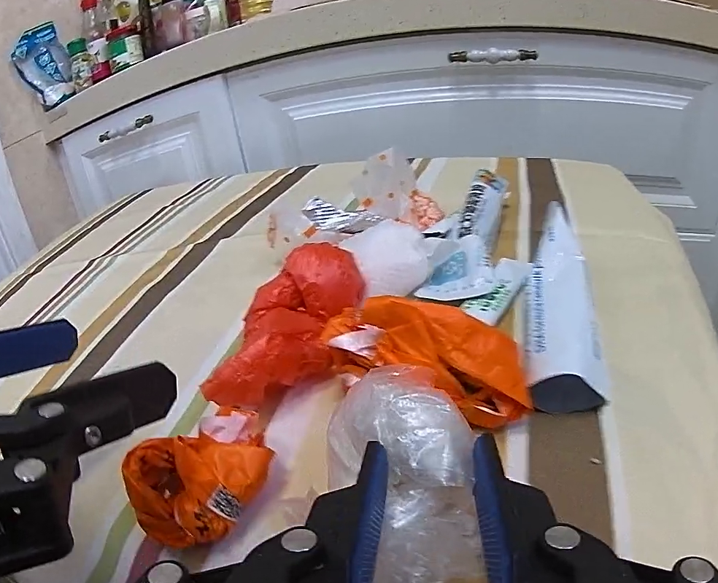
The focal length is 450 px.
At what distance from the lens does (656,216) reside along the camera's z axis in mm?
301

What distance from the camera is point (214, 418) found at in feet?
0.496

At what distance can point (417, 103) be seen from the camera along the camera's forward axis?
585 millimetres

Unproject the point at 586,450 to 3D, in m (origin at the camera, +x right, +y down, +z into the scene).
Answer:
(0.081, 0.057, 0.140)

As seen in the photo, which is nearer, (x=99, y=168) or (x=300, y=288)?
(x=300, y=288)

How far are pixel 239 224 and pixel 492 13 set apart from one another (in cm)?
40.8

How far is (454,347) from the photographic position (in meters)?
0.147

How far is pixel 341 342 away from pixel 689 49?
0.653 metres

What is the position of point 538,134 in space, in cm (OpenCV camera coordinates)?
(24.5, -23.0, 57.2)

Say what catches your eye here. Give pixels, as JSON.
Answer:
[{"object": "clear plastic bag", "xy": [405, 438]}]

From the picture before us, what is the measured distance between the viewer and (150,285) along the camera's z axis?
13.47 inches

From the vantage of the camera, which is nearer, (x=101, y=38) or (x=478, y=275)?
(x=478, y=275)

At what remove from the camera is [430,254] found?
0.785ft

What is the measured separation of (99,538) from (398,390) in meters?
0.143

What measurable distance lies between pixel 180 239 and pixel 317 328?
288mm

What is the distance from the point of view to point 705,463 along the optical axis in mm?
118

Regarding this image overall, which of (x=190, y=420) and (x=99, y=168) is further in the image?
(x=99, y=168)

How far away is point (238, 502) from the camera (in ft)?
0.435
